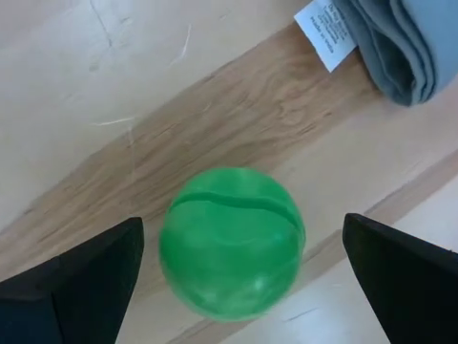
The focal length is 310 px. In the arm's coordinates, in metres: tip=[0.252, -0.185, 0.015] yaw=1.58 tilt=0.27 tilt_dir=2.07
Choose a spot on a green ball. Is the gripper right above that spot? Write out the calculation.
Green ball: pixel (231, 242)
Spot straight below the gripper: (242, 229)
Offset right in the picture ≈ -0.010 m
Offset up in the picture ≈ 0.005 m, ignoring height (the point only appears below the landing spot because of the viewpoint)
Picture right, in the arm's axes = (cos(yaw), sin(yaw)) = (cos(1.58), sin(1.58)) = (-0.009, 1.000)
Picture up, in the arm's axes = (-sin(yaw), cos(yaw)) = (-1.000, -0.009)
Move = offset right × picture right + offset up × picture up = -0.010 × (-0.009, 1.000) + 0.005 × (-1.000, -0.009) = (-0.005, -0.010) m
Goal = tip + move = (0.252, -0.185) + (-0.005, -0.010) = (0.247, -0.195) m
Length of the move = √((-0.005)² + (-0.010)²) = 0.011 m
Lined up (within 0.02 m)? 0.011 < 0.02, so yes
